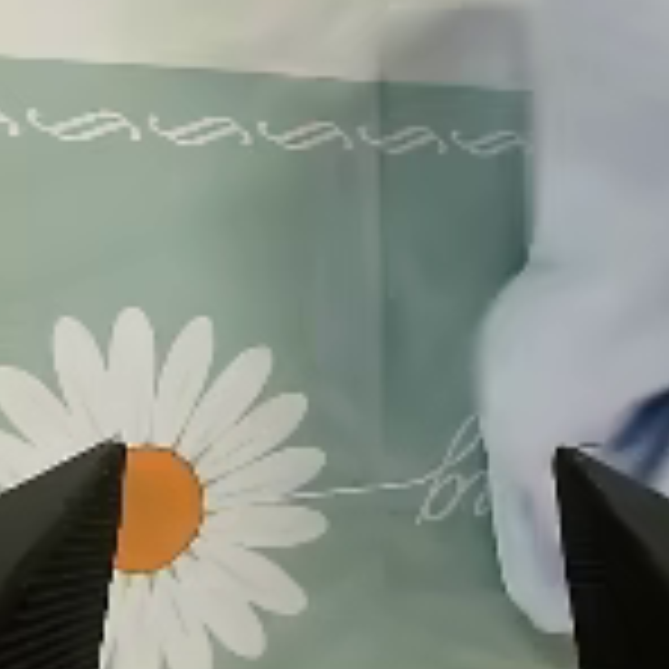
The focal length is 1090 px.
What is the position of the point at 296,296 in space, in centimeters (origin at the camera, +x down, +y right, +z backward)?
(-1.2, -1.2, -34.3)

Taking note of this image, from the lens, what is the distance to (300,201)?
0.34 meters

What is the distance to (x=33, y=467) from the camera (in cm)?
31.0

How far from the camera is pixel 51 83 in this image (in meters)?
0.31

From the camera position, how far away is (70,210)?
0.31 meters

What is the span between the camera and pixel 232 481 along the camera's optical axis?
335mm

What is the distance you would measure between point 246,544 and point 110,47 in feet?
0.51

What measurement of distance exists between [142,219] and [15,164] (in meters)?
0.04

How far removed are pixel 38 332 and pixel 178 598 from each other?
90 mm

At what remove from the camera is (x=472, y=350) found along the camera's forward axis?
0.37 m

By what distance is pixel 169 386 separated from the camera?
326 millimetres

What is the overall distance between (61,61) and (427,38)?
0.12 meters

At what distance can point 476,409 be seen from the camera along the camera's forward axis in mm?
372

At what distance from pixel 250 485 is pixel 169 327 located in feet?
0.18

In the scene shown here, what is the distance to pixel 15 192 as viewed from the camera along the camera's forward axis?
1.002 feet

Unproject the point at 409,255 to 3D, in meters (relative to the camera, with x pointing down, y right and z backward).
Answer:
(-0.026, 0.025, -0.359)

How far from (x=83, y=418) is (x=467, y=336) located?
132mm

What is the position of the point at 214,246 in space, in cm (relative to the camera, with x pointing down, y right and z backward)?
(-2.7, -3.6, -33.1)
